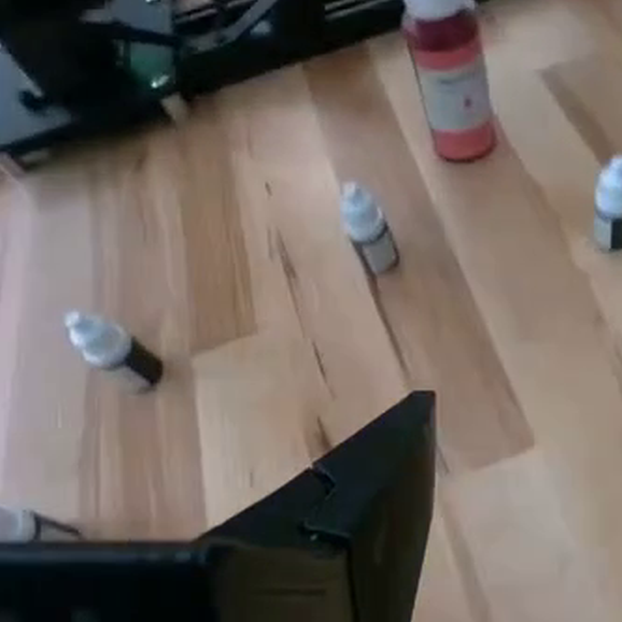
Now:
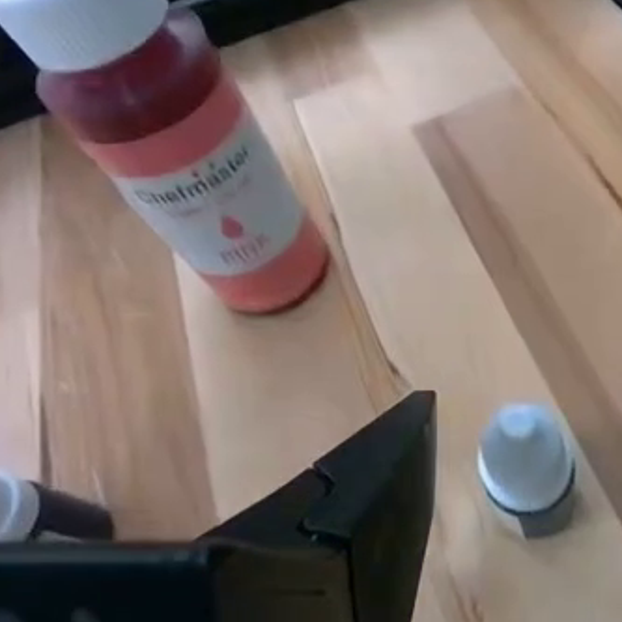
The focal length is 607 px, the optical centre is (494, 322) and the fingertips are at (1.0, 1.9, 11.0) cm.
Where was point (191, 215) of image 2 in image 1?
[450, 93]
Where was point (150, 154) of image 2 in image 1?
[444, 59]
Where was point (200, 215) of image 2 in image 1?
[455, 94]
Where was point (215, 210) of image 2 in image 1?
[462, 92]
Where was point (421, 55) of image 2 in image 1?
[538, 33]
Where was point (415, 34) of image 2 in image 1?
[533, 21]
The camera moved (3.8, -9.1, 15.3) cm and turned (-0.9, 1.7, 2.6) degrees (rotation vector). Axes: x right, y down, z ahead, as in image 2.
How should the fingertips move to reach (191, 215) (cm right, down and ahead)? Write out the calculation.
Same point in image 1: (450, 93)
Lens distortion: small
Corrected for the turn = (450, 93) rotated by (0.9, -1.7, -2.6) degrees = (421, 84)
Shift in x = 421 - 191 = 230 px
Pixels from centre = 421 - 494 = -73 px
Depth = (focal length × move right - pixels from centre × move ahead) / shift = (607 × 3.8 - (-73) × 15.3) / 230 = (2306.6 - (-1116.9)) / 230 = 3423.5 / 230 = 14.9 cm
Right of the camera = (x - centre x) × depth / focal length = (191 - 494) × 14.9 / 607 = -7.4 cm
Down from the camera = (y - centre y) × depth / focal length = (215 - 322) × 14.9 / 607 = -2.6 cm
Offset = (right, down, depth) - fingertips = (-7.4, -2.6, 14.9) - (1.0, 1.9, 11.0) = (-8.4, -4.5, 3.9) cm
Between the fingers? no
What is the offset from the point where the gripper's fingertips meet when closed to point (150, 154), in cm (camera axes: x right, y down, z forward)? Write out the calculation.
Same point in image 1: (444, 59)
Lens distortion: small
Corrected for the turn = (444, 59) rotated by (0.9, -1.7, -2.6) degrees = (413, 50)
Shift in x = 413 - 150 = 263 px
Pixels from centre = 413 - 494 = -81 px
Depth = (focal length × move right - pixels from centre × move ahead) / shift = (607 × 3.8 - (-81) × 15.3) / 263 = (2306.6 - (-1239.3)) / 263 = 3545.9 / 263 = 13.5 cm
Right of the camera = (x - centre x) × depth / focal length = (150 - 494) × 13.5 / 607 = -7.7 cm
Down from the camera = (y - centre y) × depth / focal length = (154 - 322) × 13.5 / 607 = -3.7 cm
Offset = (right, down, depth) - fingertips = (-7.7, -3.7, 13.5) - (1.0, 1.9, 11.0) = (-8.7, -5.6, 2.5) cm
Between the fingers? no
